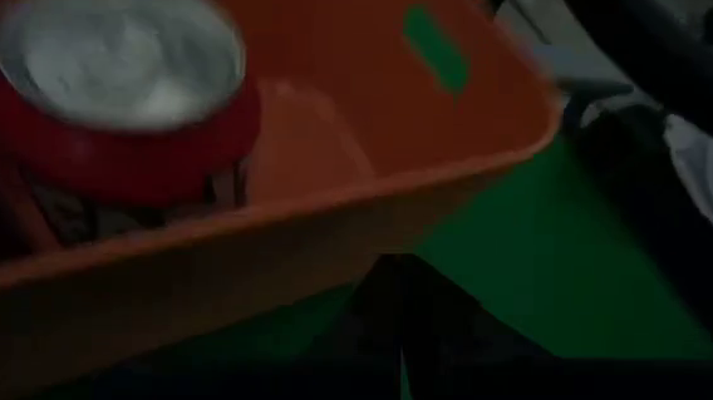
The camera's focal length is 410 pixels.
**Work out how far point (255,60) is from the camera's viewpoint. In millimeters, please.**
~275mm.

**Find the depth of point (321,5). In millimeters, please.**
~257mm.

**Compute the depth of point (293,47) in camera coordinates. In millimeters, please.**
~276mm.

